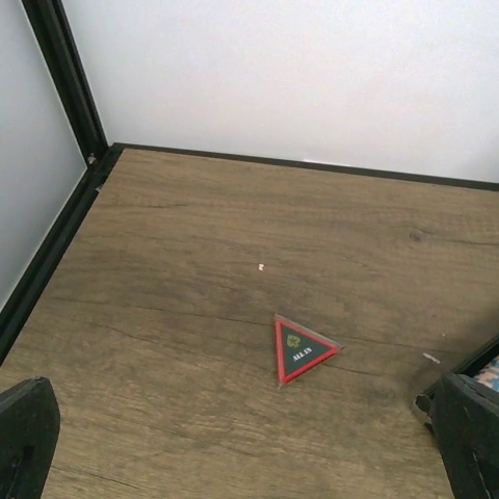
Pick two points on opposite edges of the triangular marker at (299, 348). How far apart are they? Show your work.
True size ~ 5.6 cm
Edges: (284, 383), (309, 329)
Size in pixels = sqrt((309 - 284)**2 + (383 - 329)**2) = 60 px
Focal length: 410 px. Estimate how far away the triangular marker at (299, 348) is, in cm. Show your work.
Depth = focal length * true size / size in pixels = 410 * 5.6 / 60 = 38.3 cm
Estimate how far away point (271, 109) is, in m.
0.504
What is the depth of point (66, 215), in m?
0.534
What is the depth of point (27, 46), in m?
0.447
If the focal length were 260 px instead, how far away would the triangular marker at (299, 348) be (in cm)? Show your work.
Depth = focal length * true size / size in pixels = 260 * 5.6 / 60 = 24.3 cm
